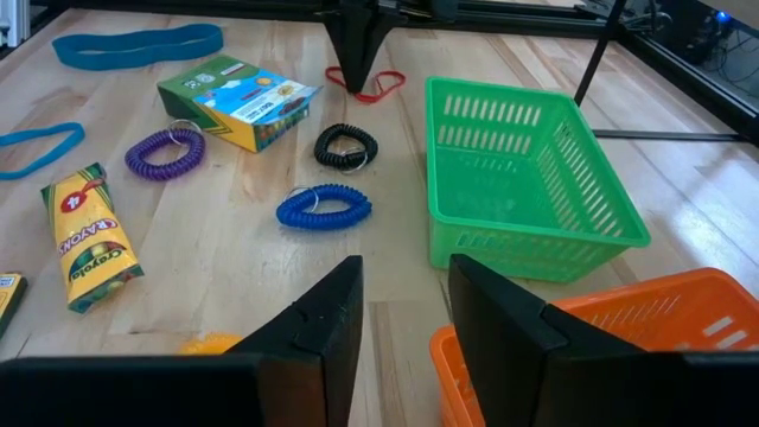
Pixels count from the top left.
Operator: Find the left/right offset of the blue coil located at (340,220) relative to the tips of the gripper. Report lengths in m. Answer in a sentence.
Robot: Laterally, the blue coil located at (340,220) lies away from the gripper tips by 0.035 m to the left.
Operator: Find the left/right offset of the purple coil located at (159,172) relative to the tips of the gripper. Report lengths in m. Answer in a sentence.
Robot: Laterally, the purple coil located at (159,172) lies away from the gripper tips by 0.161 m to the left.
Operator: Find the left/right offset of the black coil located at (346,161) relative to the tips of the gripper. Report lengths in m. Answer in a sentence.
Robot: Laterally, the black coil located at (346,161) lies away from the gripper tips by 0.035 m to the left.
Operator: Find the left/right offset of the yellow-green crayon box located at (243,102) relative to the tips of the gripper. Report lengths in m. Answer in a sentence.
Robot: Laterally, the yellow-green crayon box located at (243,102) lies away from the gripper tips by 0.115 m to the left.
Operator: Find the left/right offset of the orange tray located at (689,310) relative to the tips of the gripper. Report lengths in m. Answer in a sentence.
Robot: Laterally, the orange tray lies away from the gripper tips by 0.142 m to the right.
Operator: What is the distance between the camera and the yellow-green crayon box located at (243,102), in m? Answer in a sentence.
Robot: From where the picture was taken, the yellow-green crayon box located at (243,102) is about 0.297 m away.
Operator: Does the TCP fall short of the black coil located at (346,161) after 0.3 m along its heading? Yes or no?
Robot: No.
Operator: In the wrist cam, what up/down offset separates the end effector's pointing axis from the orange tray, in m? Answer in a sentence.
Robot: To line the gripper up with the orange tray in its own frame, it must move 0.056 m down.
